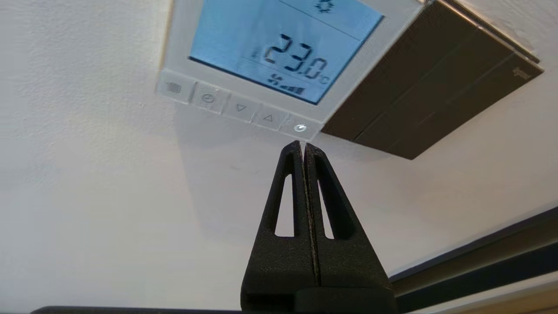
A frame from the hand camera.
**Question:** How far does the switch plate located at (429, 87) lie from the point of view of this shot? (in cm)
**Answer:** Approximately 14.3 centimeters.

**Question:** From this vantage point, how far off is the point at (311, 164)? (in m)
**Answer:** Approximately 0.110 meters.

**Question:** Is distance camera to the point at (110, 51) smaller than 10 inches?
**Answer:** Yes.

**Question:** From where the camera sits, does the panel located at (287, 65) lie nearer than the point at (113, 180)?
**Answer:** Yes.

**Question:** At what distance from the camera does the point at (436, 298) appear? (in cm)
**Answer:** Approximately 63.5 centimeters.

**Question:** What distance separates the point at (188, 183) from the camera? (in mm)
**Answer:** Approximately 220 millimeters.

